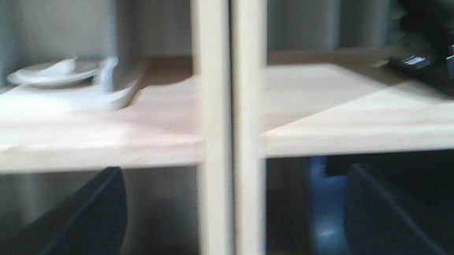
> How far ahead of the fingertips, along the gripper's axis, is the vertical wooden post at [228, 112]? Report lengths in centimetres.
About 13.9 cm.
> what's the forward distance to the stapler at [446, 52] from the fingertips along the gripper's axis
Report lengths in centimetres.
About 23.0 cm along the axis.
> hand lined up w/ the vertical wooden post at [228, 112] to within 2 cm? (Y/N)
N.
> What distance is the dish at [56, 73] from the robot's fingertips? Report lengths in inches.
That's about 14.2 in.
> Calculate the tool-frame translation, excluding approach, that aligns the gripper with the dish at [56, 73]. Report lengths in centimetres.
The sideways and vertical offset from the gripper's axis to the dish at [56, 73] is 19.0 cm to the left and 6.2 cm down.
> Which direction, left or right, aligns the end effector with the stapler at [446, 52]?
My answer: right.
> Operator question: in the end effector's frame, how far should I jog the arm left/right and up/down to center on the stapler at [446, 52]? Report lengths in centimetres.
Move the gripper 18.8 cm to the right and 2.0 cm down.
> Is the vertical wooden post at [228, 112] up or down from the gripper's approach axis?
It's down.
